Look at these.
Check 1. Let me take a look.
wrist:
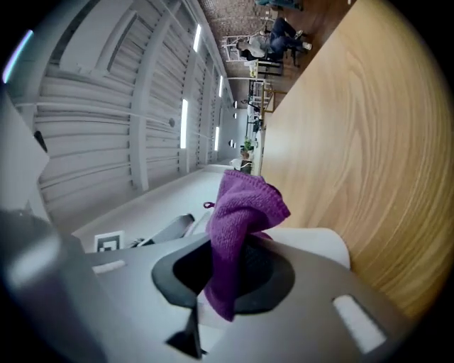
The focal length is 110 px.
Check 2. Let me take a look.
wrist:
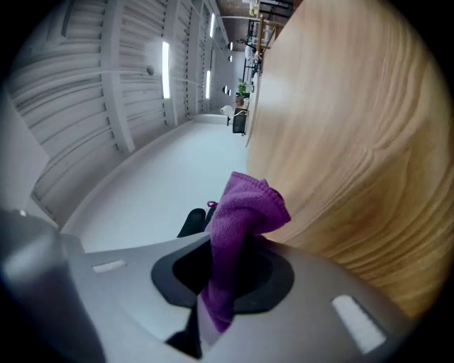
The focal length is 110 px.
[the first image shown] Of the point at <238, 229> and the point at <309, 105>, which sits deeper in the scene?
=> The point at <309, 105>
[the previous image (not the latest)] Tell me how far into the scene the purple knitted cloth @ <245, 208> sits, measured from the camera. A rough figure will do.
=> 7 centimeters
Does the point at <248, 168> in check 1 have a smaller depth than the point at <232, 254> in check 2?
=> No
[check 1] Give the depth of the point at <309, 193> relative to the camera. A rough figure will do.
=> 22 centimeters
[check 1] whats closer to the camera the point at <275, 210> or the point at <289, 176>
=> The point at <275, 210>
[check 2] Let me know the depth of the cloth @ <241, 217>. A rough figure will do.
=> 8 centimeters
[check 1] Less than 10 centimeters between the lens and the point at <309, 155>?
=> No
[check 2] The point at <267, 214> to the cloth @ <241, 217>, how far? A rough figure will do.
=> 2 centimeters
